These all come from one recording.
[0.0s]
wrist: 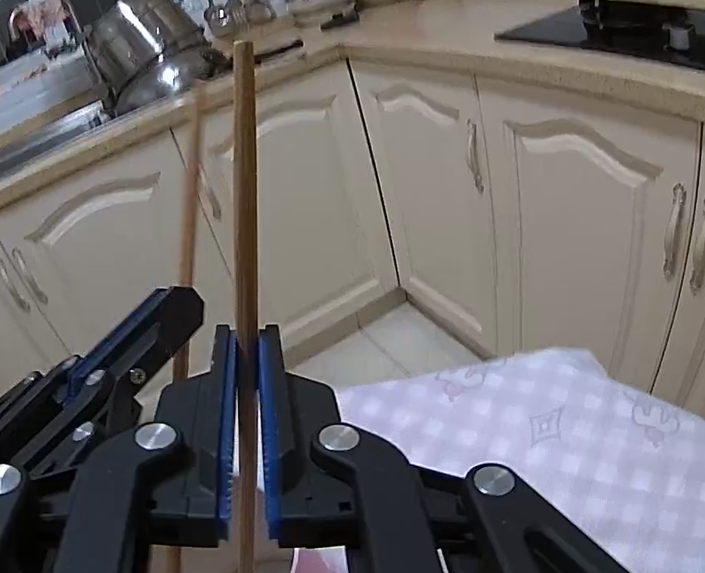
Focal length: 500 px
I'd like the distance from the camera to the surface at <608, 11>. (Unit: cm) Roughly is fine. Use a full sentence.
The surface at <608, 11> has a depth from the camera of 65 centimetres.
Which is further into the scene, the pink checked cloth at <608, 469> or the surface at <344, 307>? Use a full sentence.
Comparing the pink checked cloth at <608, 469> with the surface at <344, 307>, the object at greater depth is the surface at <344, 307>.
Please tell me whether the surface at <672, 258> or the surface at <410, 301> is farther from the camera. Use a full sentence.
Between the surface at <672, 258> and the surface at <410, 301>, the one lying at greater depth is the surface at <410, 301>.
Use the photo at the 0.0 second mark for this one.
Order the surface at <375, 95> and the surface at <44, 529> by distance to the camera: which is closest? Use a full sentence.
For the surface at <375, 95> versus the surface at <44, 529>, closer to the camera is the surface at <44, 529>.
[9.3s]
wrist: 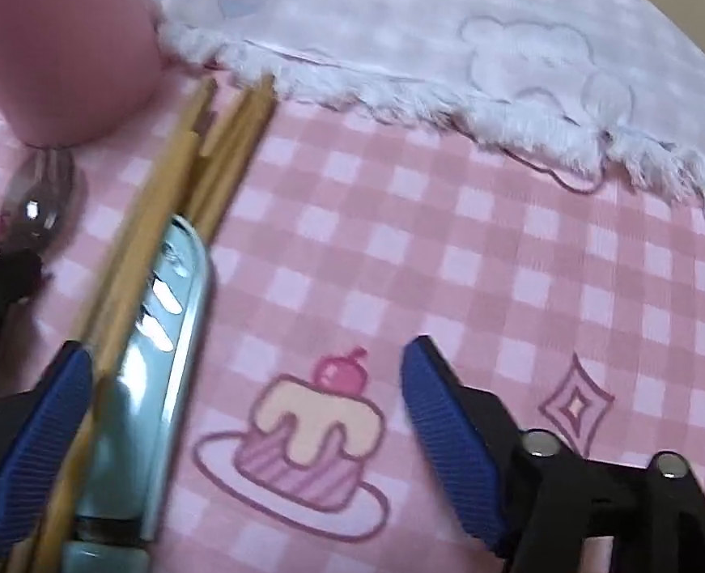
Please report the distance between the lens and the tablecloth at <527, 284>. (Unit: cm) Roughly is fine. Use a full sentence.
From the lens, the tablecloth at <527, 284> is about 15 centimetres away.
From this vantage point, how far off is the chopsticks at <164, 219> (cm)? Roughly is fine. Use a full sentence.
The chopsticks at <164, 219> sit 15 centimetres from the camera.
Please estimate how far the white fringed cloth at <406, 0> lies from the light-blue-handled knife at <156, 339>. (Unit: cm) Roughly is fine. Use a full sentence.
Measured point to point, the white fringed cloth at <406, 0> and the light-blue-handled knife at <156, 339> are 19 centimetres apart.
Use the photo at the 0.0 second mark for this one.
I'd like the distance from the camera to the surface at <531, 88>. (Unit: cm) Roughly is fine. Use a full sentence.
From the lens, the surface at <531, 88> is about 67 centimetres away.
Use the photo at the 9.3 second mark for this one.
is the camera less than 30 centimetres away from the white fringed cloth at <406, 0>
Yes
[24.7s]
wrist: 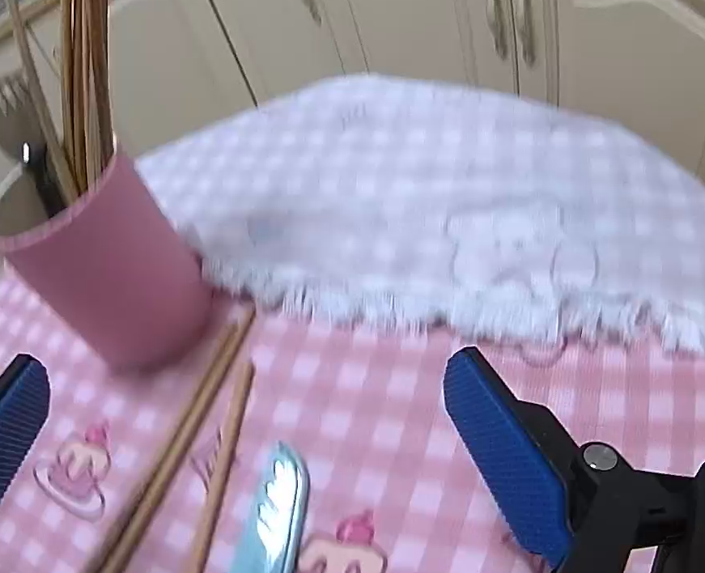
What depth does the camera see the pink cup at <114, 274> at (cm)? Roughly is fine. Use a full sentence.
From where the picture was taken, the pink cup at <114, 274> is about 21 centimetres away.
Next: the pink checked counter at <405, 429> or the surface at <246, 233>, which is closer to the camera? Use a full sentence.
From the camera's viewpoint, the closer of the pink checked counter at <405, 429> and the surface at <246, 233> is the pink checked counter at <405, 429>.
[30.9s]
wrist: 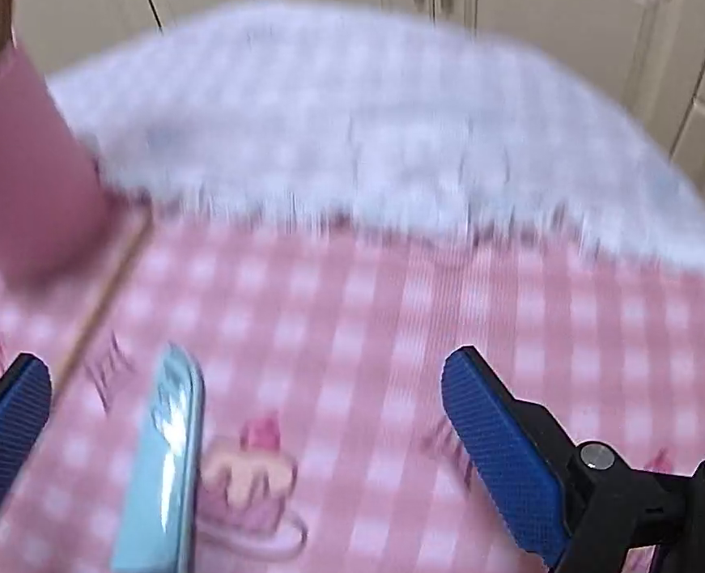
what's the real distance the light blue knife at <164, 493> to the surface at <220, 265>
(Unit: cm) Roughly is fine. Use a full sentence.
The distance from the light blue knife at <164, 493> to the surface at <220, 265> is 11 centimetres.
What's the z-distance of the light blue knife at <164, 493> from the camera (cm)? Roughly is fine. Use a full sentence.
Looking through the camera, the light blue knife at <164, 493> is about 17 centimetres away.
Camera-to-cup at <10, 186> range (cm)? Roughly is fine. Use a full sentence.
The cup at <10, 186> appears at a camera distance of 18 centimetres.
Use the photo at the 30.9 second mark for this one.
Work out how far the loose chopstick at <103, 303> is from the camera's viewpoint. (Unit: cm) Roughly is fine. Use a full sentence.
From where the picture was taken, the loose chopstick at <103, 303> is about 22 centimetres away.
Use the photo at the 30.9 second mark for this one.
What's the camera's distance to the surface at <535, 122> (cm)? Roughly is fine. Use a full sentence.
Along the camera's viewing axis, the surface at <535, 122> is 25 centimetres out.
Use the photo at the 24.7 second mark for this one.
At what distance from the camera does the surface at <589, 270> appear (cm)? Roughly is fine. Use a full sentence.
Relative to the camera, the surface at <589, 270> sits at a depth of 23 centimetres.
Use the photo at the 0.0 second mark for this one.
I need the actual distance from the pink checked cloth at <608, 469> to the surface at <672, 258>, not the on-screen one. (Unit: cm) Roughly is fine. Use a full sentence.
Between the pink checked cloth at <608, 469> and the surface at <672, 258>, the distance is 46 centimetres.
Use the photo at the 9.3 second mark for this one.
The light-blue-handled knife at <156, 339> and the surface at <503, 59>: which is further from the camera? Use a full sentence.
Of the light-blue-handled knife at <156, 339> and the surface at <503, 59>, the camera is farther from the surface at <503, 59>.
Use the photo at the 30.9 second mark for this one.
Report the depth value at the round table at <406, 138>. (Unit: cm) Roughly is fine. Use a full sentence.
The depth of the round table at <406, 138> is 25 centimetres.
